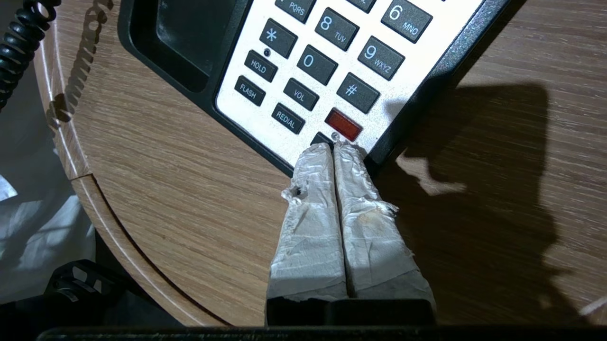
1. Camera distance of the spot at (x=556, y=235), in mm?
130 mm
2. How far apart, point to point, are the keypad @ (x=327, y=67) and the spot at (x=58, y=108), in mm?
209 mm
3. Which of these two is further from the camera: the keypad @ (x=327, y=67), the spot at (x=439, y=277)?
the spot at (x=439, y=277)
4. Find the depth of the spot at (x=58, y=108). (in mm)
214 mm
5. What's the camera-distance offset of the spot at (x=182, y=278) beyond the spot at (x=435, y=167), in mm?
71 mm
6. Kindly provide the distance between the spot at (x=556, y=235) and the spot at (x=154, y=167). (in mm)
221 mm
